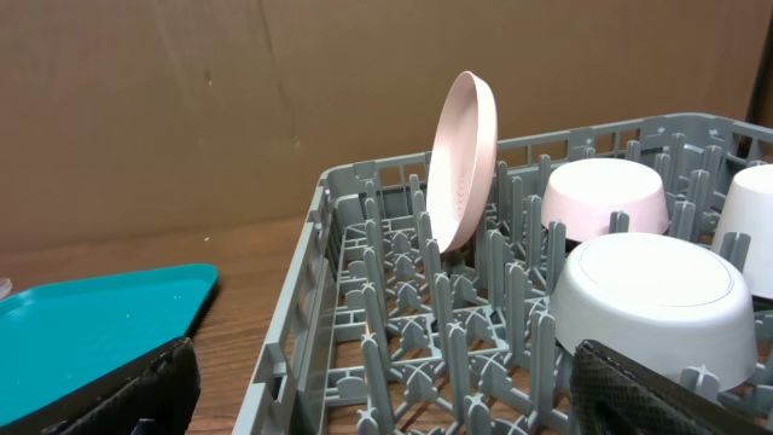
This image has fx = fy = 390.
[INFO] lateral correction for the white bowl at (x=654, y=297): right
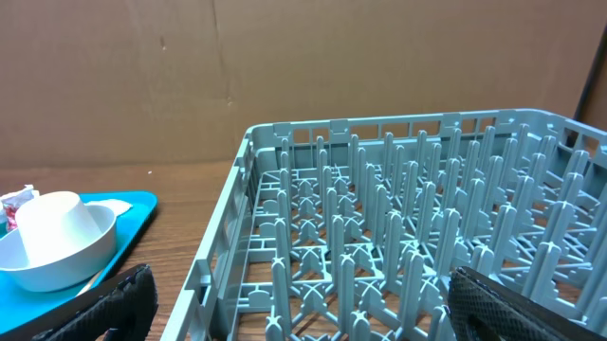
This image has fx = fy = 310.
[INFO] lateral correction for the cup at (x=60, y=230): left
